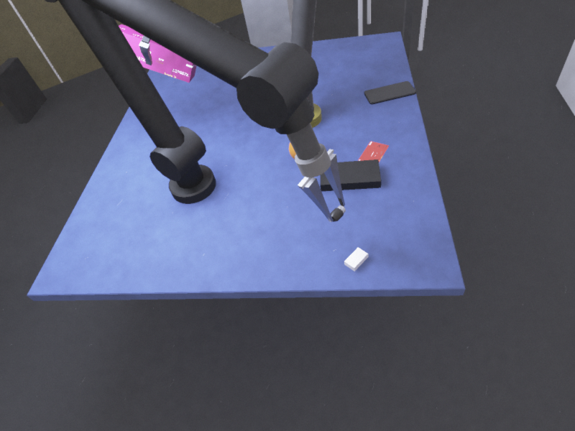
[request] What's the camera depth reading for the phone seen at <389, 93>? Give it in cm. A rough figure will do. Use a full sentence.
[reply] The camera sees the phone seen at <389, 93> at a depth of 122 centimetres.
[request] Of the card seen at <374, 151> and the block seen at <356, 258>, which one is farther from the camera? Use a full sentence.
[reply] Checking the block seen at <356, 258> against the card seen at <374, 151>, the farther from the camera turns out to be the card.
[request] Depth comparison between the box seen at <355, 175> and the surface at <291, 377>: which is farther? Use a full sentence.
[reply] Between the box seen at <355, 175> and the surface at <291, 377>, the one lying at greater depth is the surface at <291, 377>.
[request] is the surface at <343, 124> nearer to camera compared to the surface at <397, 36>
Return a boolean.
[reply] True
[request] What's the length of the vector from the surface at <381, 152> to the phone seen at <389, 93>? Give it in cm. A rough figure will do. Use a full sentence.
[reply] As the crow flies, the surface at <381, 152> to the phone seen at <389, 93> is 27 centimetres.
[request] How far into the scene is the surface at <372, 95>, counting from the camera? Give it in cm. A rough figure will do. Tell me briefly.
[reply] The surface at <372, 95> sits 123 centimetres from the camera.
